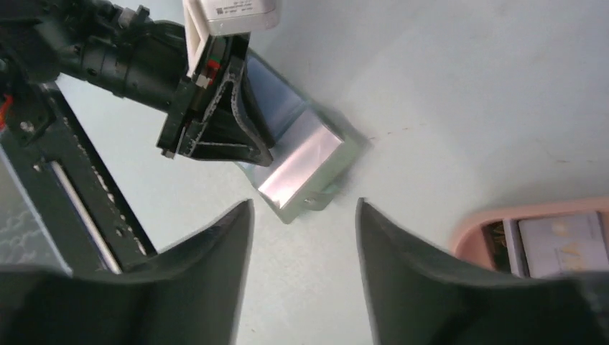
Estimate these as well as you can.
| point [71, 215] vs point [522, 100] depth delta | 14.3 centimeters. |
| point [138, 235] vs point [325, 287] depth delta | 6.5 centimeters. |
| distance camera to point [270, 130] | 30.7 centimeters. |
| point [240, 146] distance from lens | 27.2 centimeters. |
| depth reading for point [493, 180] | 27.0 centimeters. |
| direct distance point [493, 180]–point [325, 287] | 18.7 centimeters. |
